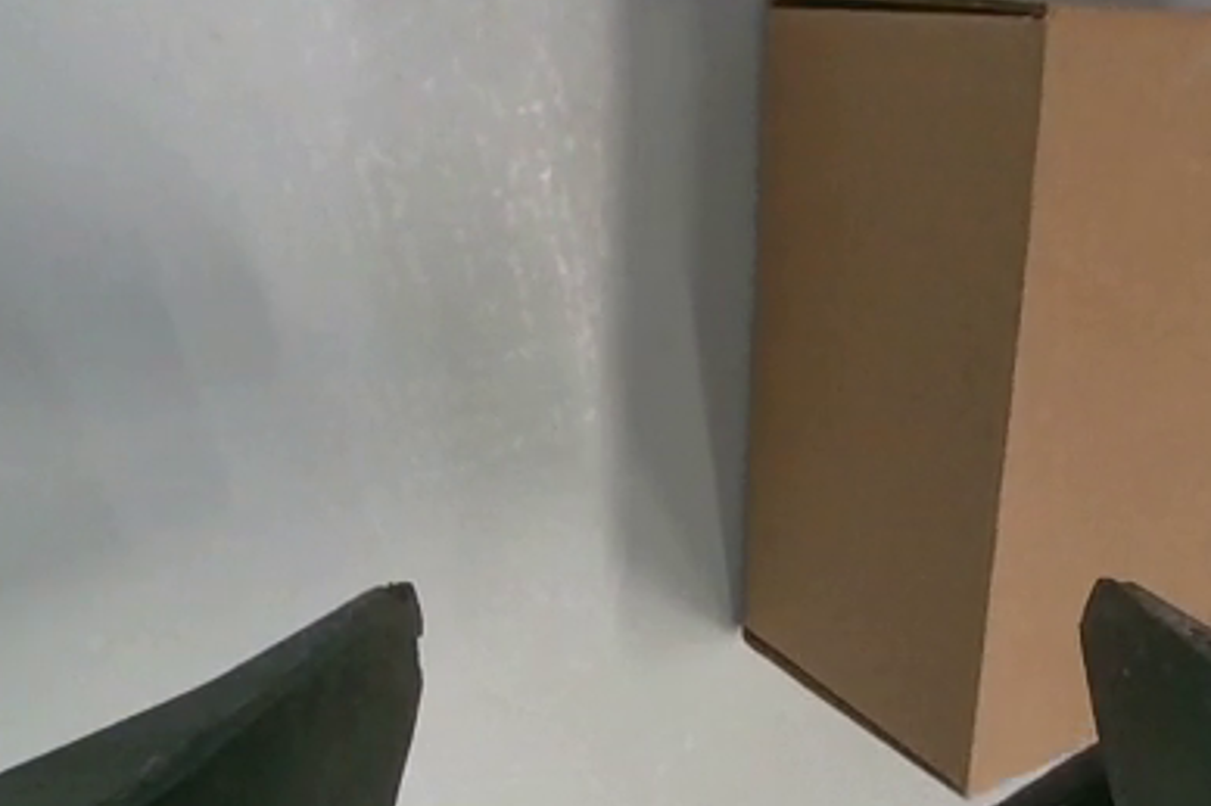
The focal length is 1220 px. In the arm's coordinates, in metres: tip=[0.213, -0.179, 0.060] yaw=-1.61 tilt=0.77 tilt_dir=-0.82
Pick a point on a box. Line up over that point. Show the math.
Box: at (1094, 259)
Going straight down, the gripper lands at: (550, 447)
Error right in the image ~ 0.053 m
Error up in the image ~ 0.034 m
Image right, in the arm's axes = (cos(yaw), sin(yaw)) = (cos(-1.61), sin(-1.61)) = (-0.039, -0.999)
Image up, in the arm's axes = (-sin(yaw), cos(yaw)) = (0.999, -0.039)
Move = error right * image right + error up * image up = 0.053 * (-0.039, -0.999) + 0.034 * (0.999, -0.039) = (0.032, -0.054) m
New position = tip + move = (0.213, -0.179) + (0.032, -0.054) = (0.245, -0.233) m
Distance to move = sqrt(0.032**2 + (-0.054)**2) = 0.063 m
Already lined up (within 0.02 m)? 0.063 >= 0.02, so no
